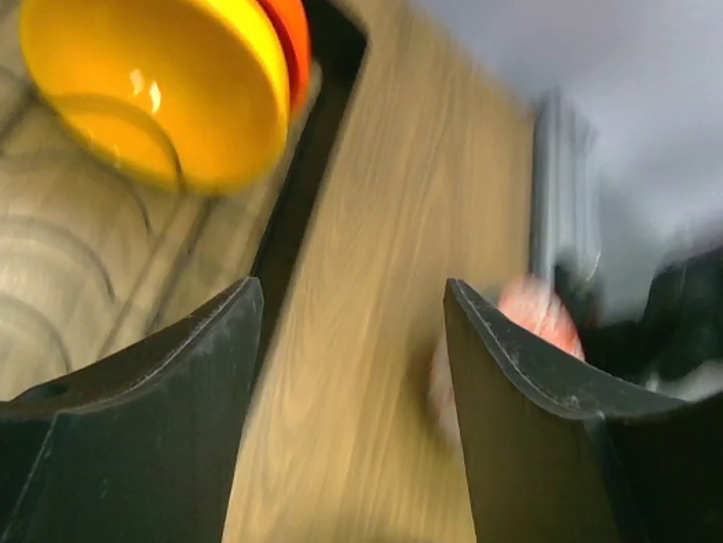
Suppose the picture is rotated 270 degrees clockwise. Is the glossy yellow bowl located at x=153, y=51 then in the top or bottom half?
bottom
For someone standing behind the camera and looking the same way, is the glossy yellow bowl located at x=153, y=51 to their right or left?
left
